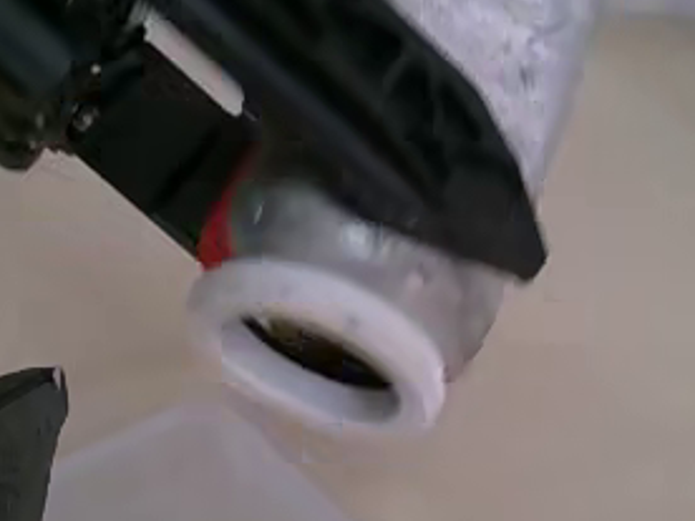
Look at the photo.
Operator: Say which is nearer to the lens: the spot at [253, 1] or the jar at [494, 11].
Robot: spot at [253, 1]
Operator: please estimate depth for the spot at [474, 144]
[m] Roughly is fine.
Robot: 0.15
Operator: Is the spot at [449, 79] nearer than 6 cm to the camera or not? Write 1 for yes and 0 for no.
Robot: 0
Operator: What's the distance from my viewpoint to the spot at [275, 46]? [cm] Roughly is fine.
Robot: 13
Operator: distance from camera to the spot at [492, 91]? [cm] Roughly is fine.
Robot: 16
